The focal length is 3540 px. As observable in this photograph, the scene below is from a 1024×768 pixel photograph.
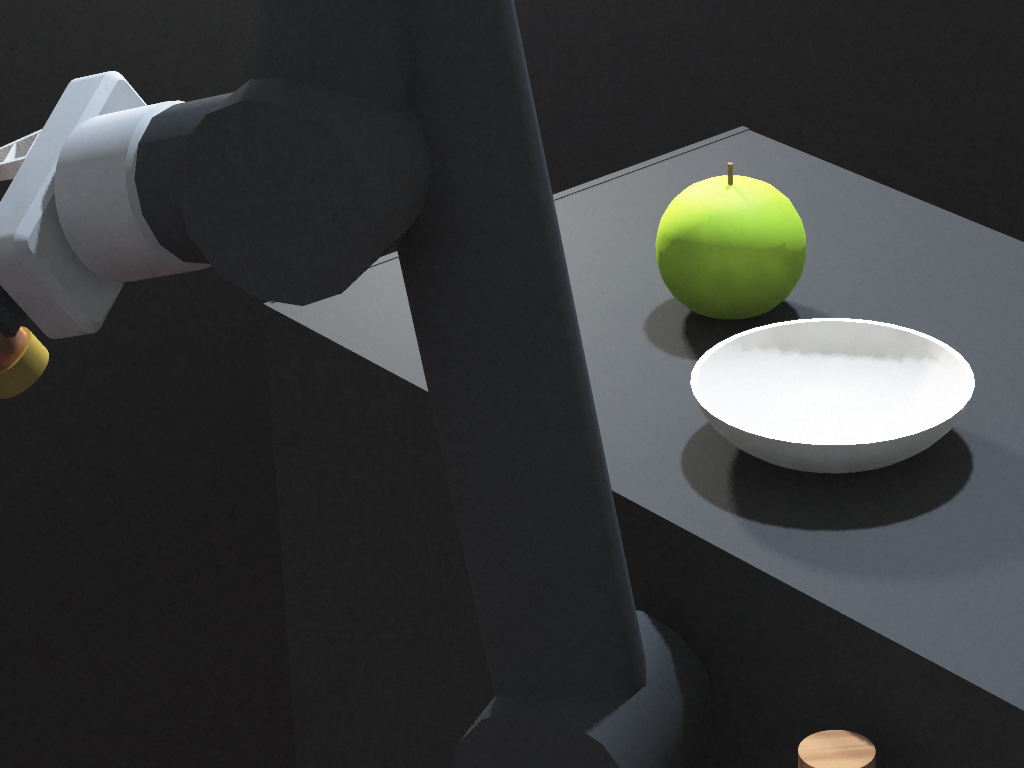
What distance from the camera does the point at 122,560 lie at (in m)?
1.933

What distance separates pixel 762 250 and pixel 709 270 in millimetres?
26

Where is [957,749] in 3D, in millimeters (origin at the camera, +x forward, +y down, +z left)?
(1366, 141, -172)

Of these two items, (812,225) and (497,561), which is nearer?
(497,561)

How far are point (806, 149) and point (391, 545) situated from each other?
24.62 inches

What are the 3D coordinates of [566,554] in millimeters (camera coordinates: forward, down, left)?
(1389, 67, -21)

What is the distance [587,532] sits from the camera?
1.392 metres

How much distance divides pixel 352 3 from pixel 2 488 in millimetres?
641

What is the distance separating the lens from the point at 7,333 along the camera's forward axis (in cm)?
139.8

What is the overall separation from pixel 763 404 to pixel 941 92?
2.447ft

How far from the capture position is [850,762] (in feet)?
4.481

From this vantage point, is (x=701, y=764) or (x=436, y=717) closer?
(x=701, y=764)

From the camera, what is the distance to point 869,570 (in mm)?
1426

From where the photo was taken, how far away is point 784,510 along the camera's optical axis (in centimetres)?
147.3

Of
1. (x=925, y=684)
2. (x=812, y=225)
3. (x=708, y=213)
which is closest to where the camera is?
(x=925, y=684)

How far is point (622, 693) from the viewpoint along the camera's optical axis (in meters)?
1.420

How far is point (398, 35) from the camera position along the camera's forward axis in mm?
1301
